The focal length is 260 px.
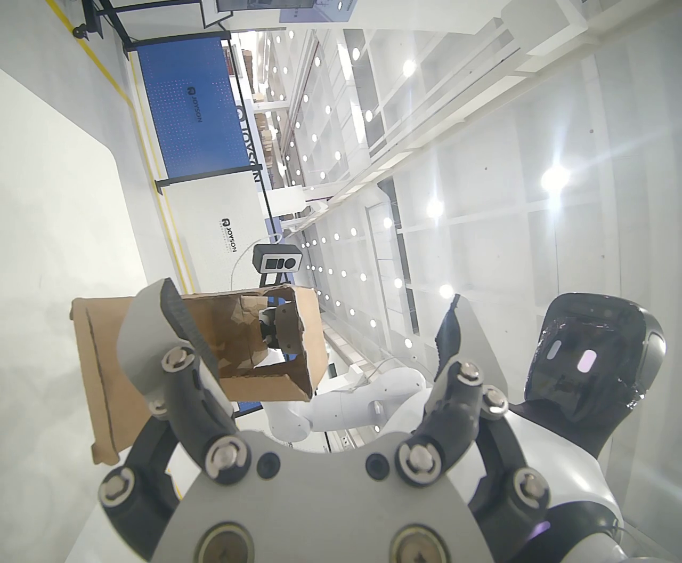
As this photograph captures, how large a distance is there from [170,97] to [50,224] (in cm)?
329.1

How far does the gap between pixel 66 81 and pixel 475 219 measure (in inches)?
198.96

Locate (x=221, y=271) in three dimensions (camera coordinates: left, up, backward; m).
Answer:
(1.251, 0.182, -3.034)

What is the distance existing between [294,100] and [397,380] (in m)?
7.657

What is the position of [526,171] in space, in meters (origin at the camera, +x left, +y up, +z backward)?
(-2.831, 1.620, -3.437)

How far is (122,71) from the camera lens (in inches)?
92.30

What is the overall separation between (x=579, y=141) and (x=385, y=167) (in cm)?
326.2

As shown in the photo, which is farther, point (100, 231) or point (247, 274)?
point (247, 274)

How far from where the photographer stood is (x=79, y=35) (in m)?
1.477

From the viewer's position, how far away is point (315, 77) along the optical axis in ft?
19.278

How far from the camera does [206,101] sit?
2.748 metres

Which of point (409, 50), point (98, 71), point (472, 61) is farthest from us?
point (409, 50)

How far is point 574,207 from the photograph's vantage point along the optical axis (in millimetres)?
3065

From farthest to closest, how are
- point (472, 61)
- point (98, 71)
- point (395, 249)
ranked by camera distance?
point (395, 249) → point (472, 61) → point (98, 71)

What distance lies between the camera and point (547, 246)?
3.454 m

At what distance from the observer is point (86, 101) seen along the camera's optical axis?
5.172ft

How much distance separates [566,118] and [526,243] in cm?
164.1

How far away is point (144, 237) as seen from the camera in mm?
2178

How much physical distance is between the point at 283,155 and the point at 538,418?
7.836 metres

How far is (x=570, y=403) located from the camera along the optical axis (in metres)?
0.372

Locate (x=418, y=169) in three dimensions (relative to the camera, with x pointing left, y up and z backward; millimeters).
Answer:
(-1853, 2342, -5035)

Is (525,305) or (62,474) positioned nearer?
(62,474)

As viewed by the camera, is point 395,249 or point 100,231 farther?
point 395,249
